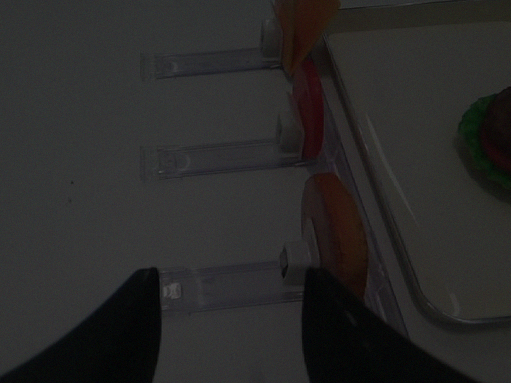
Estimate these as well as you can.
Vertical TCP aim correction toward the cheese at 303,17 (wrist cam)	up
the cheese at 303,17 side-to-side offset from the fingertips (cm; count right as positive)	7.4
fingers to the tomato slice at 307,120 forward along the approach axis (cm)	24.9
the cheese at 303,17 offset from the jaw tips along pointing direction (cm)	34.6
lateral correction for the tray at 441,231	right
